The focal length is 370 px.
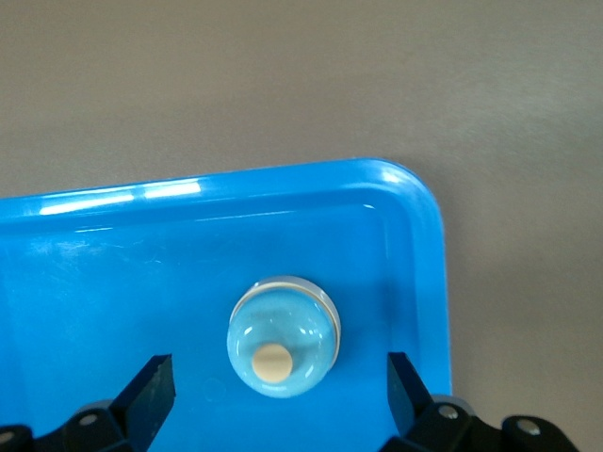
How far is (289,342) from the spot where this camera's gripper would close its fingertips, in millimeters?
17

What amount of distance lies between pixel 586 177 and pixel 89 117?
281 millimetres

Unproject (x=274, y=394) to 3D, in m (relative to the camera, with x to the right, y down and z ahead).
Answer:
(-0.015, 0.087, 0.189)

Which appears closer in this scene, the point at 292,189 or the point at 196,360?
the point at 292,189

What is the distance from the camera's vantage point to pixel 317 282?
21.1cm

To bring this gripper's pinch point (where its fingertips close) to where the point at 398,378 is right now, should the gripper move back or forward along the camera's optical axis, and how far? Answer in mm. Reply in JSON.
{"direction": "back", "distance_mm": 35}

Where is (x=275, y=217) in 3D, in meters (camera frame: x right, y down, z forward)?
(-0.016, -0.005, 0.209)

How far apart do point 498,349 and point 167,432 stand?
214mm

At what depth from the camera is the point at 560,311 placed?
7.82 inches

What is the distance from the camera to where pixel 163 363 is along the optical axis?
5.49 inches

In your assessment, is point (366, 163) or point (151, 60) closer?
point (366, 163)

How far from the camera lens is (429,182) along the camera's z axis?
198 millimetres

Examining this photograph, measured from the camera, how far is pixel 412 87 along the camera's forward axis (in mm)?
193

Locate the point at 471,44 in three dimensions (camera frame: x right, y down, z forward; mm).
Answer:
(86, -94, 186)

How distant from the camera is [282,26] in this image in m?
0.20

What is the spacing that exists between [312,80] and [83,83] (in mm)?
138

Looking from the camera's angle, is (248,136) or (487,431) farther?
(248,136)

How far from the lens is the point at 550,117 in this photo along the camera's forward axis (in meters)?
0.19

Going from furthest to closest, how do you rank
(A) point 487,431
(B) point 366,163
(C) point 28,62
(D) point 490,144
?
(C) point 28,62 → (D) point 490,144 → (B) point 366,163 → (A) point 487,431

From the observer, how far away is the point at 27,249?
0.23m

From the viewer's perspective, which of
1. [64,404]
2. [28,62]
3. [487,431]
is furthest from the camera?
[64,404]

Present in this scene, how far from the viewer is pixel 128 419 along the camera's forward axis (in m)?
0.11

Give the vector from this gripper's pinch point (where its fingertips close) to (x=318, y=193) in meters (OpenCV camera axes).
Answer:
(0.018, -0.076, 0.015)

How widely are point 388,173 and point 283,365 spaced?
0.342 ft

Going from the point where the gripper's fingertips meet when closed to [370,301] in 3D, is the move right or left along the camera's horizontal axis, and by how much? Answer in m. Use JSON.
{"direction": "right", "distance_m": 0.049}

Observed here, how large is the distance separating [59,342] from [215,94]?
19.0cm
